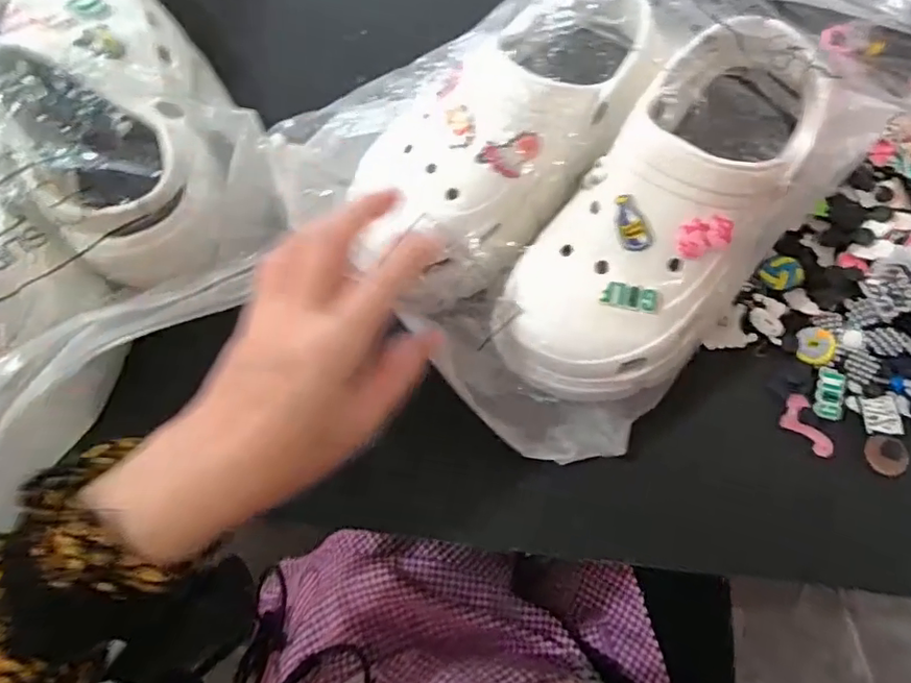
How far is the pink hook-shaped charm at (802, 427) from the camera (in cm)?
36.3
